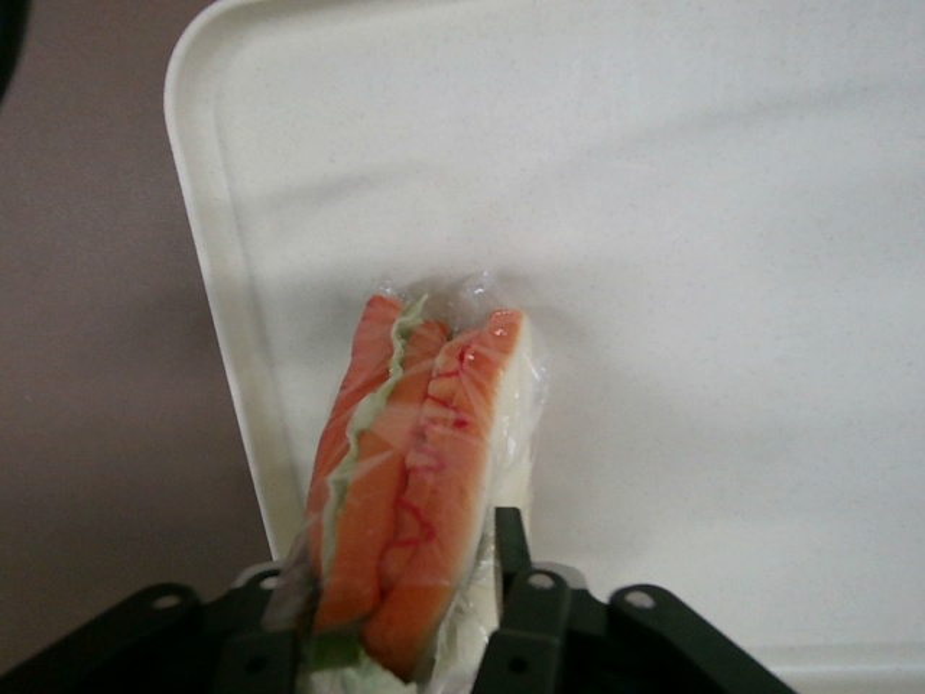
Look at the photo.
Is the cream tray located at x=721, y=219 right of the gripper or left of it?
right
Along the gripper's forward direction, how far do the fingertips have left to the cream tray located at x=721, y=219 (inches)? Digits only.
1.2
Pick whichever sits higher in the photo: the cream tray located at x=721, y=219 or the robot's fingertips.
the cream tray located at x=721, y=219
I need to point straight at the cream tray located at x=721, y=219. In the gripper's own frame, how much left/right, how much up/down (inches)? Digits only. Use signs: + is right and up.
[3.7, 3.6]
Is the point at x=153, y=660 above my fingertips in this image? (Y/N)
N
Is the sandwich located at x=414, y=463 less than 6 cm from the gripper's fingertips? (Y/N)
Y
